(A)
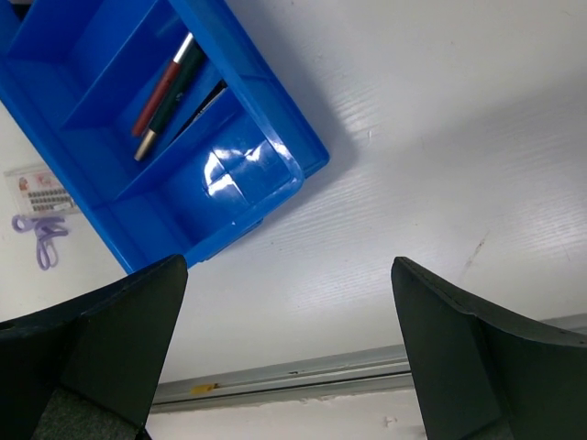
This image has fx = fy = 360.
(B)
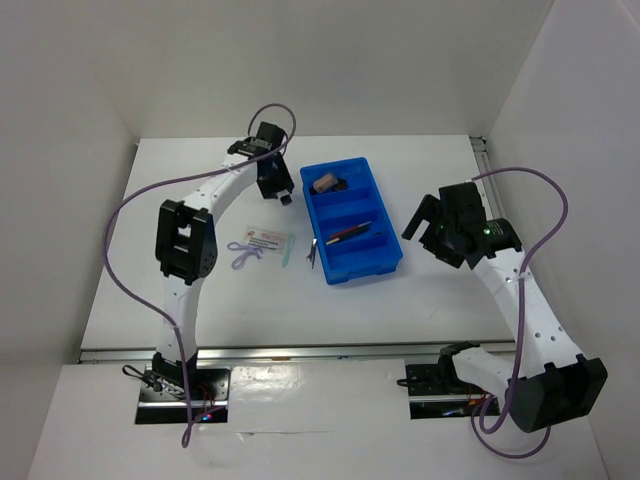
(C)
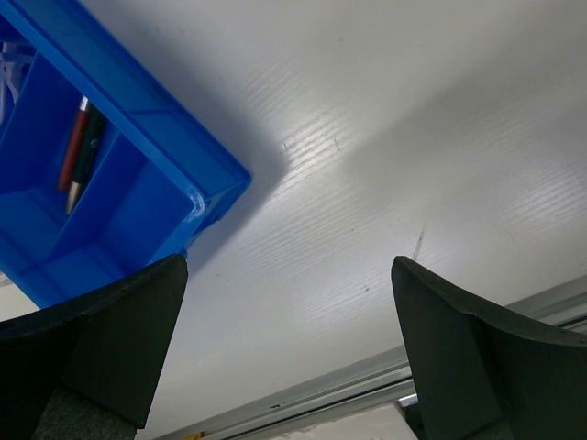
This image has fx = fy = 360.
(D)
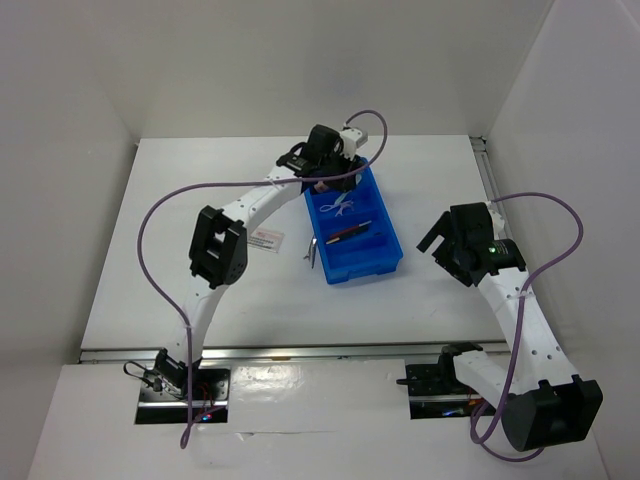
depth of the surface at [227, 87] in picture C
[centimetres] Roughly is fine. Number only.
29
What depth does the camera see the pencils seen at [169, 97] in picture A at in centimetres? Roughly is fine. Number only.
33
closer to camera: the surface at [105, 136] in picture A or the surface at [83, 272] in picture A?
surface at [105, 136] in picture A
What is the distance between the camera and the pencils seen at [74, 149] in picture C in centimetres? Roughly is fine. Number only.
33
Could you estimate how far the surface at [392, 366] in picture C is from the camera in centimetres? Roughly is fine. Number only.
32
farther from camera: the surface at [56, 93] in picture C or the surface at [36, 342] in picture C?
surface at [56, 93] in picture C
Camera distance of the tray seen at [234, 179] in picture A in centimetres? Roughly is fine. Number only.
35
